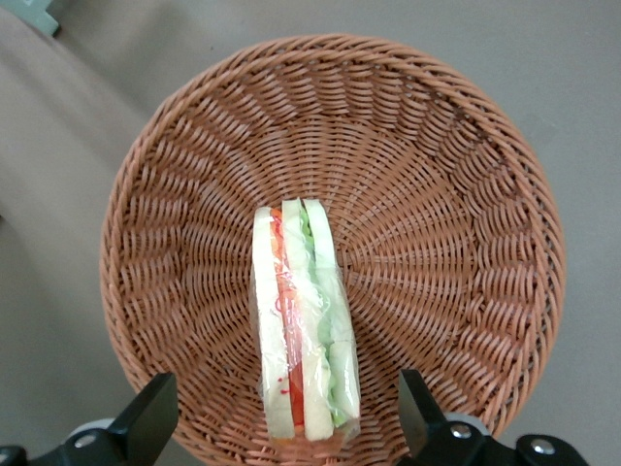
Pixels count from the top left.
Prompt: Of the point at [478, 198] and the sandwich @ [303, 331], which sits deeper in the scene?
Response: point at [478, 198]

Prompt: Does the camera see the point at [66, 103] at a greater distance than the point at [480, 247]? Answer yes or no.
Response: yes

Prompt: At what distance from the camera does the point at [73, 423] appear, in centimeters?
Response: 32.1

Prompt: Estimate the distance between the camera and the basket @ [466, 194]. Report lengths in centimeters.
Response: 26.2

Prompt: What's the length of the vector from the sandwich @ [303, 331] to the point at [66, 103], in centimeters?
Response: 28.8

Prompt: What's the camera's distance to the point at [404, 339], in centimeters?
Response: 27.2

